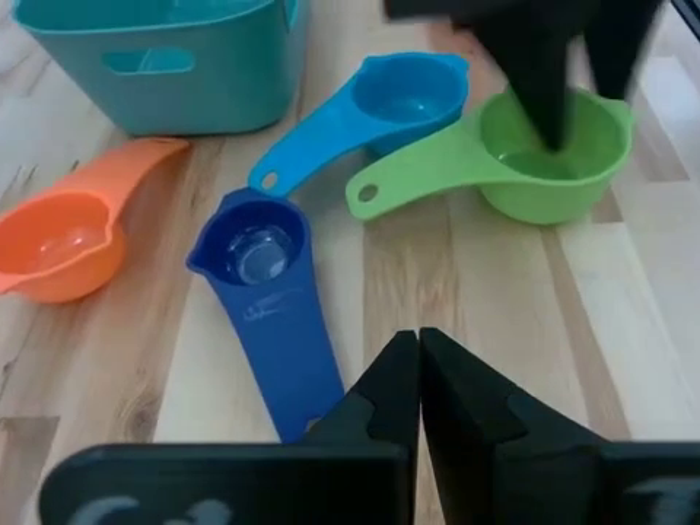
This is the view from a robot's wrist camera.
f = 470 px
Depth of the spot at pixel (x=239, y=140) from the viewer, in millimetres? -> 300 mm
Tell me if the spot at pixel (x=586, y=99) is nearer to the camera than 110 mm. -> no
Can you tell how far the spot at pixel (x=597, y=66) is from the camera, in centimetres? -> 23.8 cm
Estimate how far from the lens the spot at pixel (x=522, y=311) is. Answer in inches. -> 8.3 in
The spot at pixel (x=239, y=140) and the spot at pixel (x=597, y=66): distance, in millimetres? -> 208 mm
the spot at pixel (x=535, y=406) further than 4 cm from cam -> yes
